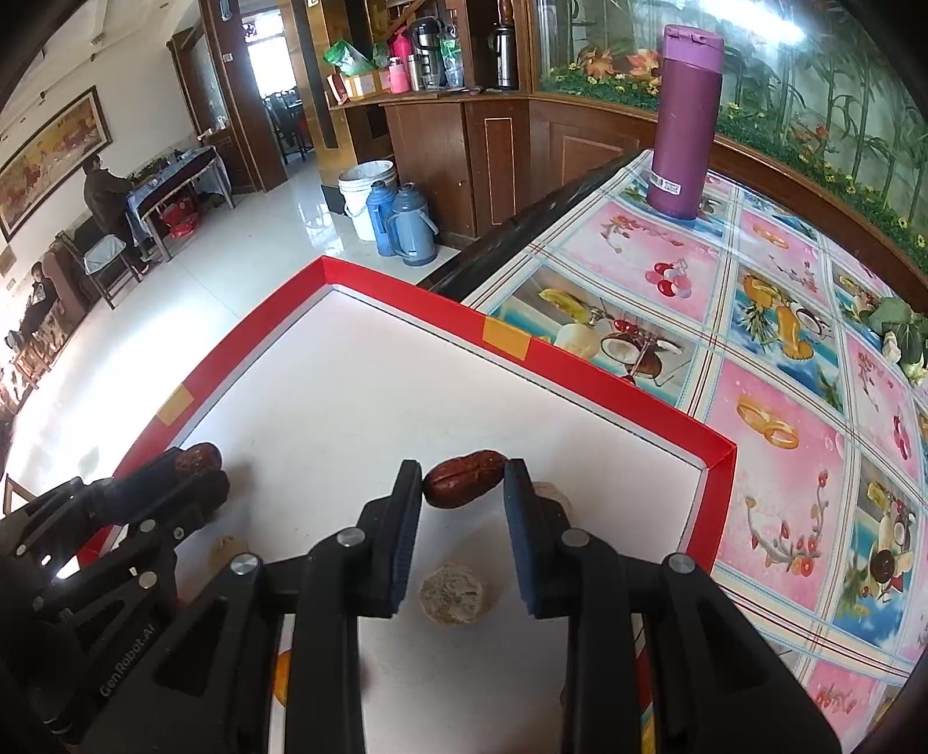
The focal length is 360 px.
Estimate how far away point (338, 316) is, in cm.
21.4
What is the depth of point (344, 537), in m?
0.07
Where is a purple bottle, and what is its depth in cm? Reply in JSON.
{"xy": [691, 124], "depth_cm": 21.7}
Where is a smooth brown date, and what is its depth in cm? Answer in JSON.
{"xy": [459, 480], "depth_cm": 11.4}
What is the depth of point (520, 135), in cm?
109.1
